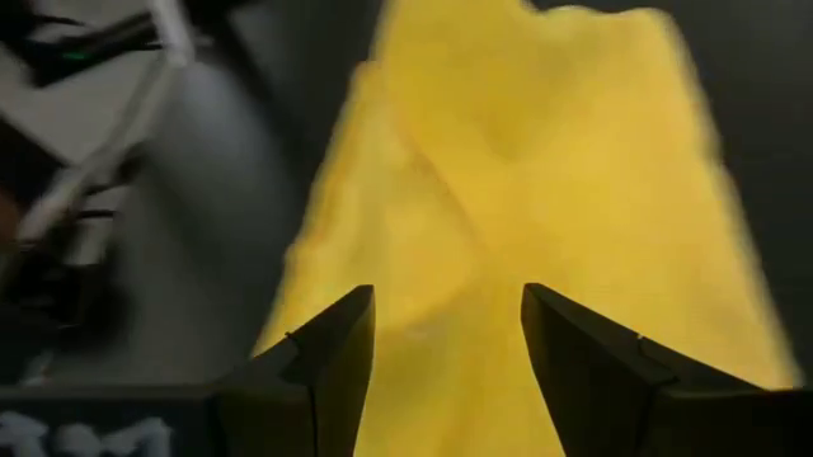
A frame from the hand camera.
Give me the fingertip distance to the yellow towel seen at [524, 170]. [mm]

122 millimetres

